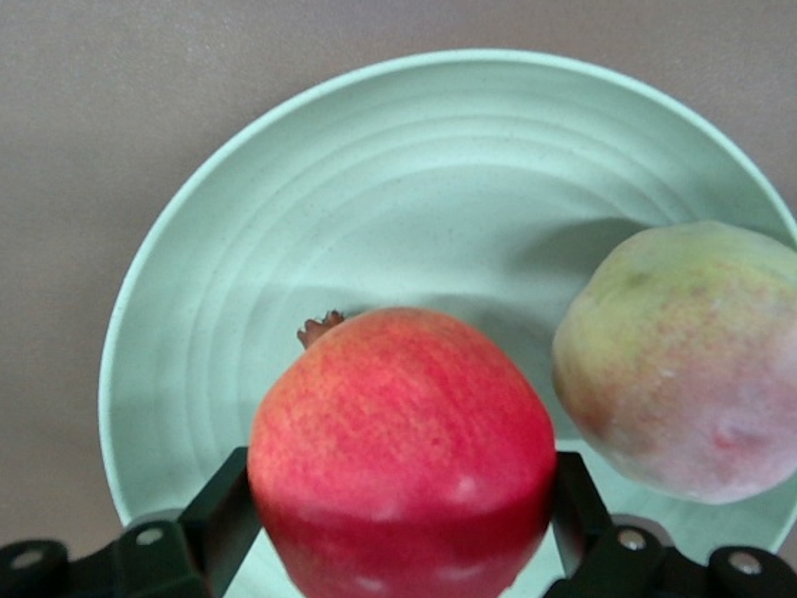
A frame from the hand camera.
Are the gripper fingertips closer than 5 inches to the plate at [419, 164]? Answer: yes
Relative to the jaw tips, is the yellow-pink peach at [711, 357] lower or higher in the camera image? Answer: higher
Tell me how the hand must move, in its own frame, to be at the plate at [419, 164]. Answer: right 0.002 meters, up 0.090 meters, forward 0.019 meters
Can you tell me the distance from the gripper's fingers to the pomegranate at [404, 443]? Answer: 0.048 meters
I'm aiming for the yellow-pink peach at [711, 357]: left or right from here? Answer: right
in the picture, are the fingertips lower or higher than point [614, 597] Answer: higher
